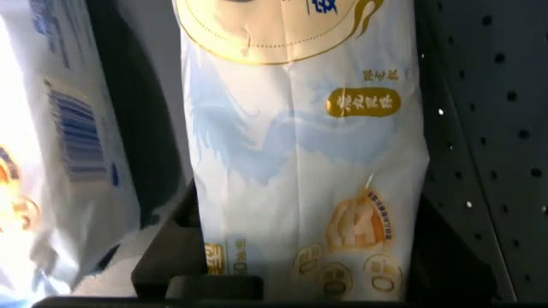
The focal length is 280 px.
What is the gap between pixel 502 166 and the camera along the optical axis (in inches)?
7.32

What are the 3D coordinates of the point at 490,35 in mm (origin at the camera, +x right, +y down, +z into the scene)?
(132, -72, 171)

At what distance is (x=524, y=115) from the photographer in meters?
0.169

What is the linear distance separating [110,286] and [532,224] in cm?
26.1

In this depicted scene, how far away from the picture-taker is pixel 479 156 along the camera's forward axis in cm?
19.7

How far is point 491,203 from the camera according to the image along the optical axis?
0.198m

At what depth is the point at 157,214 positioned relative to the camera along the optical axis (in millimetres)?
177

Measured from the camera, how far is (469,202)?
211mm

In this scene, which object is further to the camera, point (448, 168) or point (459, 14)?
point (448, 168)

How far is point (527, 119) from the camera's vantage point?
16.8 cm

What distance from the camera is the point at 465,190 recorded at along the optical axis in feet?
0.694

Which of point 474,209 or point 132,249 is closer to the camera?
point 132,249

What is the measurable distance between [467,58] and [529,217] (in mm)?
109

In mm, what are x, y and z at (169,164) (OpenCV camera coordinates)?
(-65, 6, 180)

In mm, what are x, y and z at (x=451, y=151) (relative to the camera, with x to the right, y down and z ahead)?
(134, -3, 211)

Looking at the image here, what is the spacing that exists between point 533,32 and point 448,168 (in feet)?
0.326

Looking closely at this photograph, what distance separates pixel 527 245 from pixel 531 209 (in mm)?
27

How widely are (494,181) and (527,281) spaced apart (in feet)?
0.229

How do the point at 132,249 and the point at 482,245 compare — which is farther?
the point at 482,245

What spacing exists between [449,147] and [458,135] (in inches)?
0.47

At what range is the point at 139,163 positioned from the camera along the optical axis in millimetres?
178
